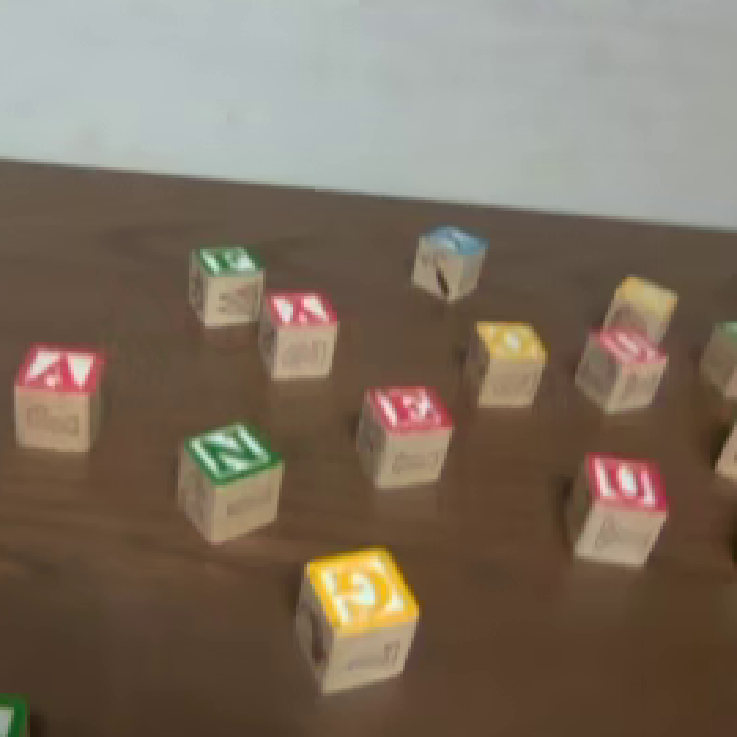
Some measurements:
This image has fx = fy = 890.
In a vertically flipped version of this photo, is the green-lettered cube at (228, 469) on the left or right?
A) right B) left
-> B) left
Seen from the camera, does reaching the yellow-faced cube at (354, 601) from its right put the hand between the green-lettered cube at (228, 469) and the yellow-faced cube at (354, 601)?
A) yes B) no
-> B) no
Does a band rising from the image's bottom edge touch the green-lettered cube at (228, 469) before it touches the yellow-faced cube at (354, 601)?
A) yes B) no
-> B) no
